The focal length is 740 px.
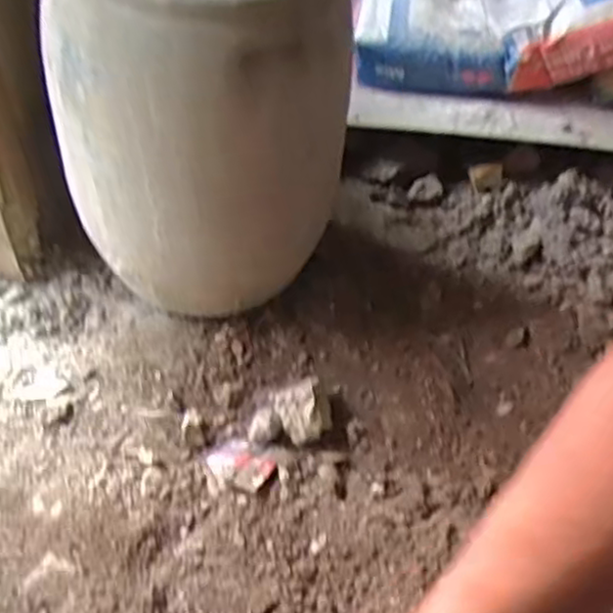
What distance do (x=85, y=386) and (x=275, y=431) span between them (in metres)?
0.264

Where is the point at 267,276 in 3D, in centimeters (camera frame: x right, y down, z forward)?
(-5.5, -4.3, 105.2)

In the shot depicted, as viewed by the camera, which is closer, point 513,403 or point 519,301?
point 513,403

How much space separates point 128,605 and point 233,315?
42.3 cm

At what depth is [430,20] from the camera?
1.279 meters

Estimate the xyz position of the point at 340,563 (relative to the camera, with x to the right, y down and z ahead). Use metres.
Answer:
(0.039, 0.286, 0.840)

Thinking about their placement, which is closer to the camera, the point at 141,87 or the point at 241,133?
the point at 141,87

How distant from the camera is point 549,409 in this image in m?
1.047

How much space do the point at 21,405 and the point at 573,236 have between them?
33.82 inches

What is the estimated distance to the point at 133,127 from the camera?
2.675ft

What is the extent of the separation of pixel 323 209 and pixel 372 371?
24.2 cm

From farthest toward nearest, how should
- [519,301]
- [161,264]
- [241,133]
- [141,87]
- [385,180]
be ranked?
1. [385,180]
2. [519,301]
3. [161,264]
4. [241,133]
5. [141,87]

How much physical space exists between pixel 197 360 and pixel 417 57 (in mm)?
646

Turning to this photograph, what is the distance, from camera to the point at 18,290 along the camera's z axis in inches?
42.62

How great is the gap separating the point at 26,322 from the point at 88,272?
0.131m

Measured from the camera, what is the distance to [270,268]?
1046mm

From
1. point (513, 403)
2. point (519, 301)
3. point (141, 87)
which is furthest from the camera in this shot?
point (519, 301)

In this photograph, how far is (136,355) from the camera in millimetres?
1045

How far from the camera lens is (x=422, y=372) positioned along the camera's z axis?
1.073m

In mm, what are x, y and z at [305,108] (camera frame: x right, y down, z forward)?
(-1, -248, 918)

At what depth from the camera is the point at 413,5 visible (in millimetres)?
1289

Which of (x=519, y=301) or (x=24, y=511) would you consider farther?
(x=519, y=301)

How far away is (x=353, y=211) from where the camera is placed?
4.263ft
